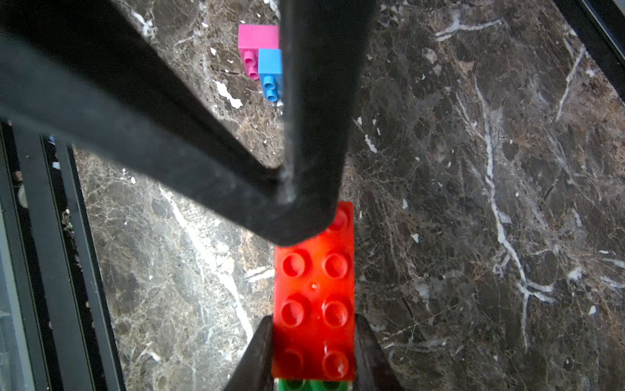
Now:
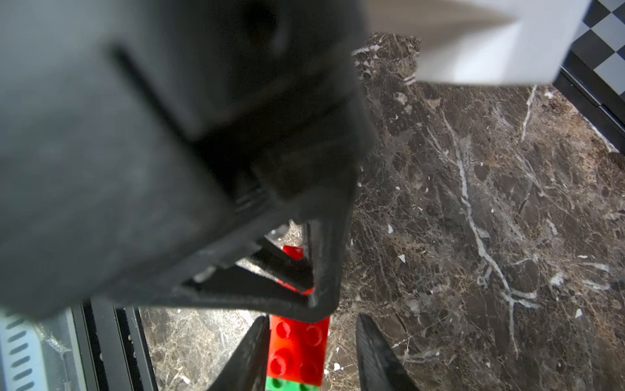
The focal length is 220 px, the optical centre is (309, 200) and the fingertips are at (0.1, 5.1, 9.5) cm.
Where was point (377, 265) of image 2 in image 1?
[387, 243]
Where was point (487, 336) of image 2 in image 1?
[497, 328]
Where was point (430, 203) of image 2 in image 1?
[452, 180]
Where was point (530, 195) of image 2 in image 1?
[558, 181]
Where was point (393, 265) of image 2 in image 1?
[404, 244]
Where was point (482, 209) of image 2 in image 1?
[506, 192]
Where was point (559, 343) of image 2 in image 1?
[570, 340]
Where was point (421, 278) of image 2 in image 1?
[434, 261]
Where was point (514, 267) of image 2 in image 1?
[533, 257]
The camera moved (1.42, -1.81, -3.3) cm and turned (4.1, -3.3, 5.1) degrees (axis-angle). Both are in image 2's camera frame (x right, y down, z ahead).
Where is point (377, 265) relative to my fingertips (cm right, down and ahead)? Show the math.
Match in image 1: (387, 243)
Lens distortion: small
With the camera's turn undone = (387, 243) rotated by (-4.1, 3.3, -5.1) degrees = (407, 253)
Disparity in x = 407 − 377 = 30 px
Pixels from centre = 407 − 309 = 98 px
Depth = (focal length × move right − pixels from centre × move ahead) / disparity = (220 × 1.42 − 98 × (-3.3)) / 30 = (312.4 − (-323.4)) / 30 = 635.8 / 30 = 21.2 cm
Right of the camera ≈ 6.6 cm
Down from the camera ≈ 5.8 cm
From the fingertips = (right, down, depth) − fingertips = (6.6, 5.8, 21.2) − (0.1, 5.1, 9.5) = (6.5, 0.7, 11.7) cm
Would closing now pinch that exact spot? no
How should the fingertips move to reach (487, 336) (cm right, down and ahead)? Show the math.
Match in image 1: (497, 328)
Lens distortion: small
With the camera's turn undone = (497, 328) rotated by (-4.1, 3.3, -5.1) degrees = (542, 338)
Disparity in x = 542 − 487 = 55 px
Pixels from centre = 542 − 309 = 233 px
Depth = (focal length × move right − pixels from centre × move ahead) / disparity = (220 × 1.42 − 233 × (-3.3)) / 55 = (312.4 − (-768.9)) / 55 = 1081.3 / 55 = 19.7 cm
Right of the camera ≈ 16.0 cm
Down from the camera ≈ 11.4 cm
From the fingertips = (right, down, depth) − fingertips = (16.0, 11.4, 19.7) − (0.1, 5.1, 9.5) = (15.9, 6.3, 10.2) cm
Would closing now pinch that exact spot? no
